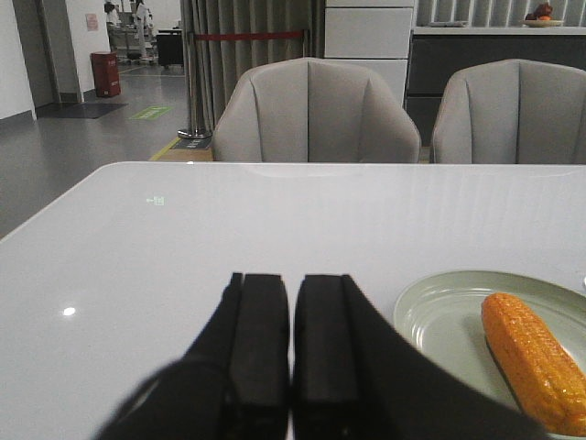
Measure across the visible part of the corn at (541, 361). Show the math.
Actual span ≈ 4.5 cm
Opposite edges: (510, 385), (562, 347)
Span in pixels = √((562 - 510)² + (385 - 347)²) = 64 px
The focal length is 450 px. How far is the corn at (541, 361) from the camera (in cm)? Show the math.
Depth = focal length × actual span / span in pixels = 450 × 4.5 / 64 = 31.6 cm
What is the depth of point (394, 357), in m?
0.08
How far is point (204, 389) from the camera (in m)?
0.07
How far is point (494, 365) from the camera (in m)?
0.36
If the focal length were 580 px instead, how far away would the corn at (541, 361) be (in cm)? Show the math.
Depth = focal length × actual span / span in pixels = 580 × 4.5 / 64 = 40.8 cm
